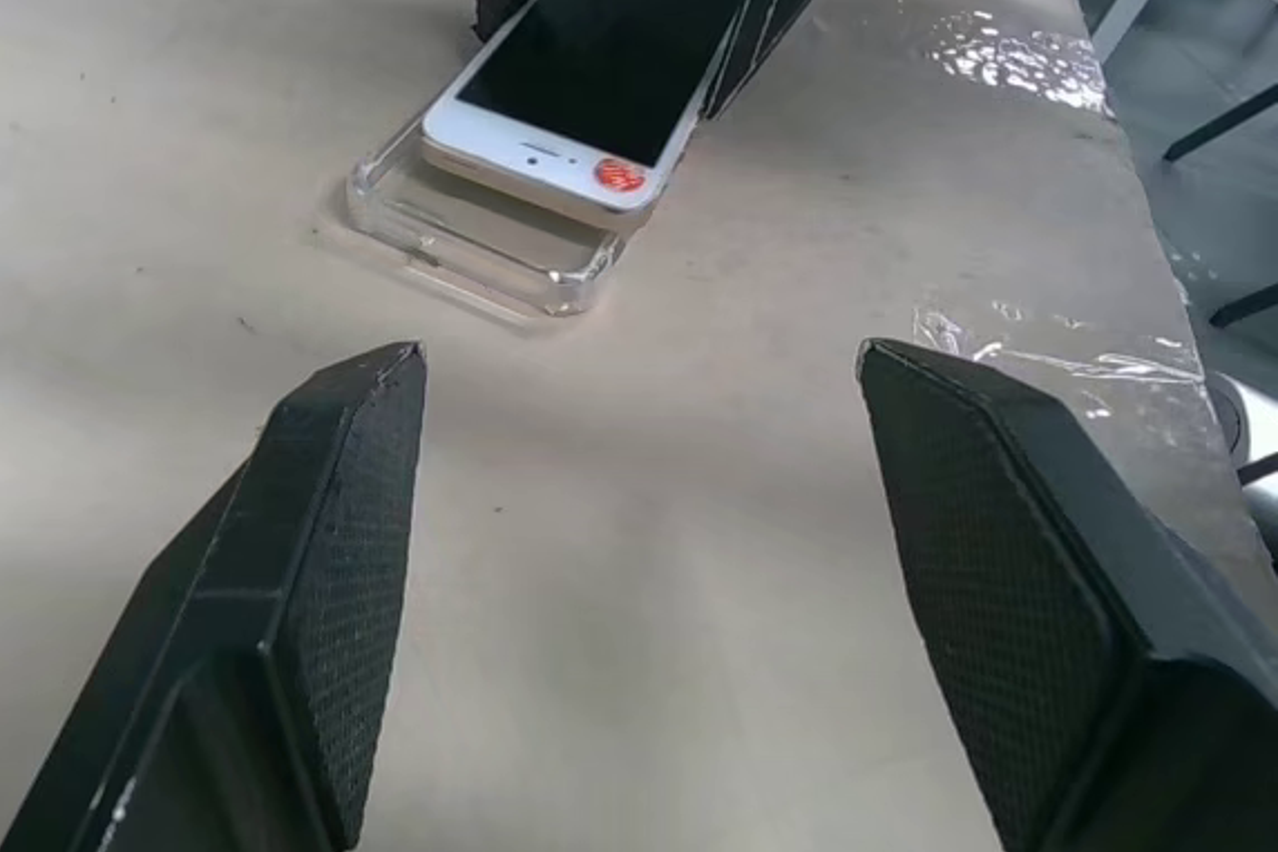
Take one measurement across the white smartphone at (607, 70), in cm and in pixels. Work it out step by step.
True span ≈ 5.3 cm
Opposite edges: (502, 31), (701, 106)
Span in the image = √((701 − 502)² + (106 − 31)²) = 213 px
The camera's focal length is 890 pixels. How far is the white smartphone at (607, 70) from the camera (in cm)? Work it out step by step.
Depth = focal length × true span ÷ span in the image = 890 × 5.3 ÷ 213 = 22.1 cm
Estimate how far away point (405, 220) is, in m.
0.191
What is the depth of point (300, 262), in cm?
17.9
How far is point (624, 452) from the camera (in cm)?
15.8
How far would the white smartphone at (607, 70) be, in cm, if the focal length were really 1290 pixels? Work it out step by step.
Depth = focal length × true span ÷ span in the image = 1290 × 5.3 ÷ 213 = 32.1 cm
